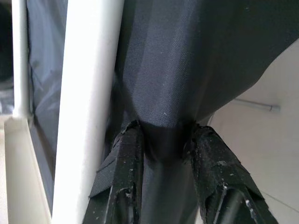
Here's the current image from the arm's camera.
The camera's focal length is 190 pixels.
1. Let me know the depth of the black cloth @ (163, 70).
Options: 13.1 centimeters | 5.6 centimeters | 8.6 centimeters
8.6 centimeters
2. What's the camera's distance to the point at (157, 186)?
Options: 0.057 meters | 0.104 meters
0.104 meters
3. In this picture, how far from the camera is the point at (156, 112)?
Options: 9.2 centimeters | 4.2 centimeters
9.2 centimeters
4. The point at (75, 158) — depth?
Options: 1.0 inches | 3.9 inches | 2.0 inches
3.9 inches
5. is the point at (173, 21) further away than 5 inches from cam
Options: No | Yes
No
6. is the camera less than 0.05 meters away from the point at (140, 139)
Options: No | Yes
No
